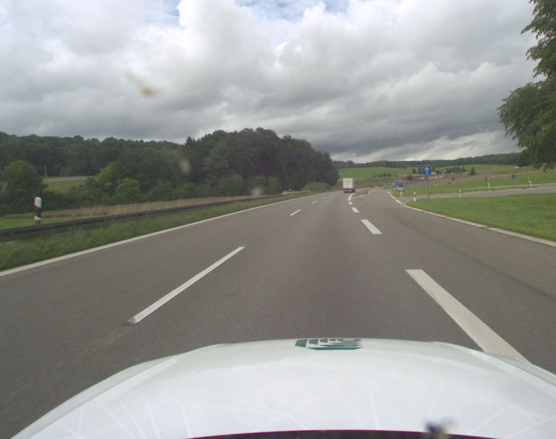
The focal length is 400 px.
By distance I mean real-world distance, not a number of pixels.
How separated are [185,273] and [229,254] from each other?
203 cm

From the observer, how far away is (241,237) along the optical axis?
1260 cm

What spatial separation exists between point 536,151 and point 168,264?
2062 centimetres

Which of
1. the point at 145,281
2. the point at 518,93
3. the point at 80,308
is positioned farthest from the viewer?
the point at 518,93

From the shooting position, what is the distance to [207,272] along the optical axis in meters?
7.55

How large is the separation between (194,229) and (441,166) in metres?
20.0

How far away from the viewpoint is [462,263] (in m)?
7.56

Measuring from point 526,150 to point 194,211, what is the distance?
1850 cm

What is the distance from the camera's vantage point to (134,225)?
47.5 feet

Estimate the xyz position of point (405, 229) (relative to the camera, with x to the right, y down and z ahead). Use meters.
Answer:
(4.59, 0.34, 13.96)

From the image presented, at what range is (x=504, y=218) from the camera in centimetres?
1403

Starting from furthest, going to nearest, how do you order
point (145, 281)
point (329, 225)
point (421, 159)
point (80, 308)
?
1. point (421, 159)
2. point (329, 225)
3. point (145, 281)
4. point (80, 308)

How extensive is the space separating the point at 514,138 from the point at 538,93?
317cm

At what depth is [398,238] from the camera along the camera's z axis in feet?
37.6

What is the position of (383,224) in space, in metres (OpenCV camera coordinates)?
(4.31, 0.20, 15.89)

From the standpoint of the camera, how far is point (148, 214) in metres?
15.8

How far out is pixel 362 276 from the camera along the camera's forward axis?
22.5ft

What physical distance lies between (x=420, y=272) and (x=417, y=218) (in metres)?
11.7

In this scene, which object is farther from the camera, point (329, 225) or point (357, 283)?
point (329, 225)

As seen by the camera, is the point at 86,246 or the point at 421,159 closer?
the point at 86,246

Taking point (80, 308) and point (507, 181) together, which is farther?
point (507, 181)

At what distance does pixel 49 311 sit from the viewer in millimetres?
5476

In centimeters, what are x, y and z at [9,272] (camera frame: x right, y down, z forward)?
(-494, 94, 824)
